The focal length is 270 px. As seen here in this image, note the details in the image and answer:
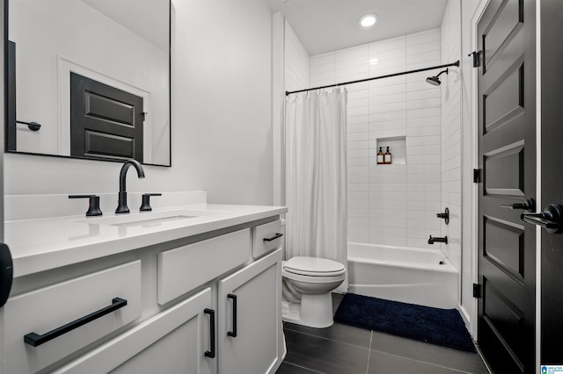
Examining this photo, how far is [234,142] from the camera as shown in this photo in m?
1.97

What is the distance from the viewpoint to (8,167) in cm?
85

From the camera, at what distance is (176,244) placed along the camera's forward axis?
0.78 meters

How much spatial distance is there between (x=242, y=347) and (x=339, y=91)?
206 cm

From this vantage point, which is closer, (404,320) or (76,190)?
(76,190)

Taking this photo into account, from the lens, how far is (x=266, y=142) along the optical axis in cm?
244

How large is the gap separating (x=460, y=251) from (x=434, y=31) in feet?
7.49

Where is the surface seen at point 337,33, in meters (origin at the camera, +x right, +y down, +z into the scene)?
(0.60, -1.64, 2.92)

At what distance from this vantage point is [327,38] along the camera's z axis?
9.87 feet

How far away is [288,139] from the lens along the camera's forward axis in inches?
98.7

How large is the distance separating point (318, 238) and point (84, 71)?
1.91 meters

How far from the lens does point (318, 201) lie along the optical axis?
2387 millimetres

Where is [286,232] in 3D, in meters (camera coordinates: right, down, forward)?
(0.04, 0.42, 2.50)

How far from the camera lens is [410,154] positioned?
294 centimetres

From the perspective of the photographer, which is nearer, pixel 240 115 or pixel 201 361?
pixel 201 361

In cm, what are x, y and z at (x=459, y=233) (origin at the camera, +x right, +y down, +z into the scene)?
(135, 36, 206)

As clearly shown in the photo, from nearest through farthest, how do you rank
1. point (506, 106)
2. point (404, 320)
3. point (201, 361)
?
point (201, 361)
point (506, 106)
point (404, 320)

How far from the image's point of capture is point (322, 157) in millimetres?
2381

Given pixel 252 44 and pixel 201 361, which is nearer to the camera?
pixel 201 361

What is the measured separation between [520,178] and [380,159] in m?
1.97

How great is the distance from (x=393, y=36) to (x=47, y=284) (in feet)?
11.5

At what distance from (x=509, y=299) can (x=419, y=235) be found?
173 cm

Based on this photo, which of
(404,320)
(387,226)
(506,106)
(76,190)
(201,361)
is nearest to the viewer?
(201,361)
